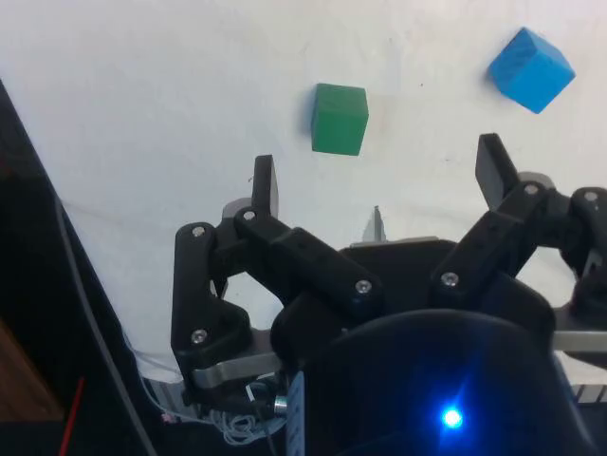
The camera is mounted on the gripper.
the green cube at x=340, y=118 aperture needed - 0.05 meters
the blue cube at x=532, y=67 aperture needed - 0.07 meters
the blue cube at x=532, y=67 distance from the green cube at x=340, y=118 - 0.18 meters
